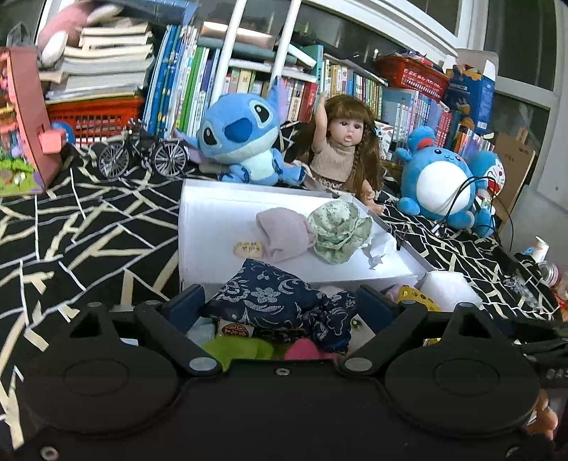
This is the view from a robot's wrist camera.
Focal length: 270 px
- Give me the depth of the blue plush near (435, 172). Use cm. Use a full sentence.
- From where the picture was taken, the blue plush near (435, 172) is about 52.5 cm away.
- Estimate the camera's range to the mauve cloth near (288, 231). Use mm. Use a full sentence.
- Measured from the camera, the mauve cloth near (288, 231) is 282 mm away.
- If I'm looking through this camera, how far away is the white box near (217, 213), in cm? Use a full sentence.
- From the viewpoint of this photo, the white box near (217, 213) is 35.3 cm away.
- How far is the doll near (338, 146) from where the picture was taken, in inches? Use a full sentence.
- Looking through the camera, the doll near (338, 146) is about 19.8 in away.
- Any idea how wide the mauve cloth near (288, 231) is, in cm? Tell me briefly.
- The width of the mauve cloth near (288, 231) is 5.1 cm.
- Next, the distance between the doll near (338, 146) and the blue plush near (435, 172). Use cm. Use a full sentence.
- The direct distance between the doll near (338, 146) and the blue plush near (435, 172) works out to 24.1 cm.
